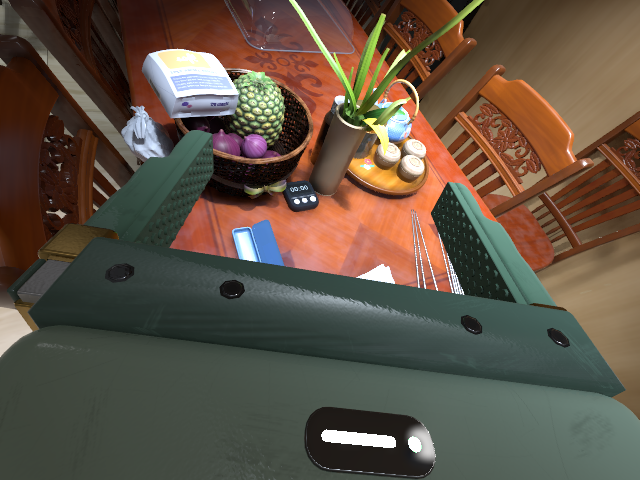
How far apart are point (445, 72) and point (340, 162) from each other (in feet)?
2.395

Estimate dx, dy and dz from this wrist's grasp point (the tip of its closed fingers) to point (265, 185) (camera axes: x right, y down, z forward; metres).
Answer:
(-0.113, -0.078, 0.464)

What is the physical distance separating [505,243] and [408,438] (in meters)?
0.095

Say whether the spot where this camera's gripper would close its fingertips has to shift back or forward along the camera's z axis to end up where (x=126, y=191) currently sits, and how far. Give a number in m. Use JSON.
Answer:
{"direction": "back", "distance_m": 0.055}

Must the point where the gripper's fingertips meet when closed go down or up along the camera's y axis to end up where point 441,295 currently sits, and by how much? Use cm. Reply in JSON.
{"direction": "down", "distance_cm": 4.3}

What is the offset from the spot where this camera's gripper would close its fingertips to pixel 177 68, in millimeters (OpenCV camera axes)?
(-240, -252, 361)

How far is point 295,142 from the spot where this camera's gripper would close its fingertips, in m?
0.584

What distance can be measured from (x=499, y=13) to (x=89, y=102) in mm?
2185

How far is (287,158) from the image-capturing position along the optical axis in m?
0.564

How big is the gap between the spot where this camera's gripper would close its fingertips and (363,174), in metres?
0.641

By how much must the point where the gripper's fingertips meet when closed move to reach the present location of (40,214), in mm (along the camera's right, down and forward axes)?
(-371, -3, 255)

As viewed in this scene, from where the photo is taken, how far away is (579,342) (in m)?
0.068

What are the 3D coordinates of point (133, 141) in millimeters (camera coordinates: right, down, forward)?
(-343, -181, 568)

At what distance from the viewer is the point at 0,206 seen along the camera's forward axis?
33.6 centimetres

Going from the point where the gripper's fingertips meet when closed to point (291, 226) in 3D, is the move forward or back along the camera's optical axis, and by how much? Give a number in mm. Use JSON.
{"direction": "forward", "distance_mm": 503}

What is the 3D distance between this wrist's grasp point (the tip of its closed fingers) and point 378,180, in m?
0.650

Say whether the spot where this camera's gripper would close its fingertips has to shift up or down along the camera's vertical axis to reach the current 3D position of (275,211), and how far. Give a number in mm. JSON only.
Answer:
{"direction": "up", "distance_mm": 30}

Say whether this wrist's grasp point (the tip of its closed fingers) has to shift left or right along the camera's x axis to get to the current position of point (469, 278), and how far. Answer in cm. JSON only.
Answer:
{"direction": "right", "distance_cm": 5.3}

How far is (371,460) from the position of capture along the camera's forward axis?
0.042 meters

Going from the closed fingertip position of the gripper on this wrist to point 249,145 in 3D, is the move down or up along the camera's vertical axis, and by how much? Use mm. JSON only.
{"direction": "up", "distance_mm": 152}
